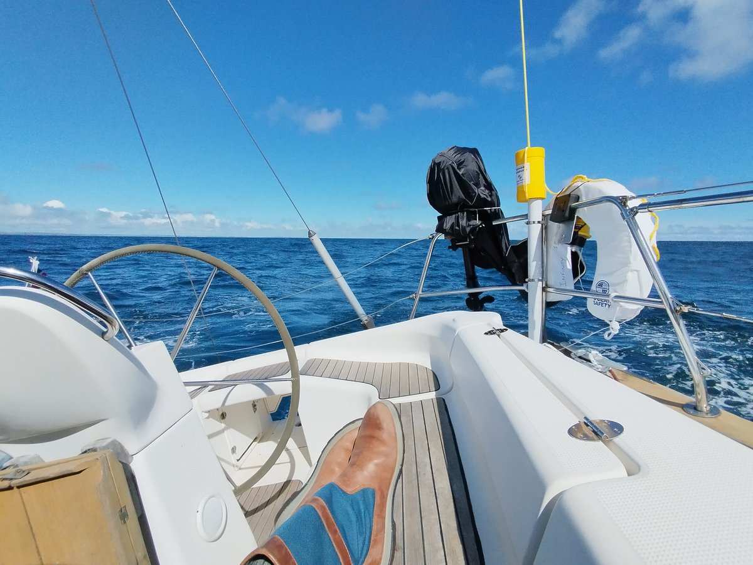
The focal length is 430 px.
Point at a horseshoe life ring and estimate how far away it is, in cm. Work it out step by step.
Pixel: (608, 252)
Edge pixels: (588, 178), (616, 332)
Size in the image = √((616 − 588)² + (332 − 178)²) = 157 px
Physical size ≈ 57.8 cm
Distance = focal length × physical size / size in the image = 430 × 57.8 / 157 = 158.3 cm
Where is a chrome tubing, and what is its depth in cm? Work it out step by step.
Pixel: (662, 283)
Edge pixels: (655, 204), (703, 417)
Size in the image = √((703 − 655)² + (417 − 204)²) = 218 px
Physical size ≈ 58.1 cm
Distance = focal length × physical size / size in the image = 430 × 58.1 / 218 = 114.6 cm
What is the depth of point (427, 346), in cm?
172.3
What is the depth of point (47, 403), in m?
0.720
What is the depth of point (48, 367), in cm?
70.4
